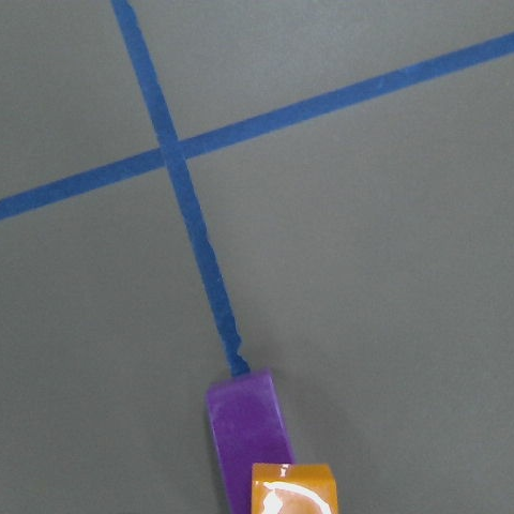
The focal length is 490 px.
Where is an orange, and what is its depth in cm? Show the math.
Position in the image: (296, 490)
Edge pixels: (252, 488), (336, 488)
Apparent size = 336 - 252 = 84 px
True size ≈ 3.2 cm
Distance = focal length · true size / apparent size = 490 · 3.2 / 84 = 18.7 cm
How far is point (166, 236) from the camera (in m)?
0.25
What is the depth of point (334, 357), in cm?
24.1
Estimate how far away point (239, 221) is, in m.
0.25
